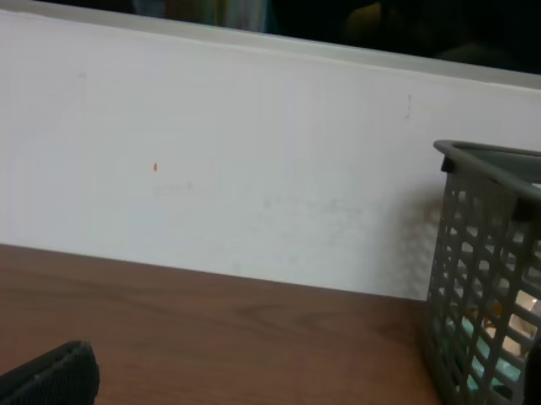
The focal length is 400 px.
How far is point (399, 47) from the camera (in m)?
0.60
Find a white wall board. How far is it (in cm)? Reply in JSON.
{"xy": [134, 146], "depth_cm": 61.3}
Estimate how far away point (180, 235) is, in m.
0.66
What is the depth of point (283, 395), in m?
0.44
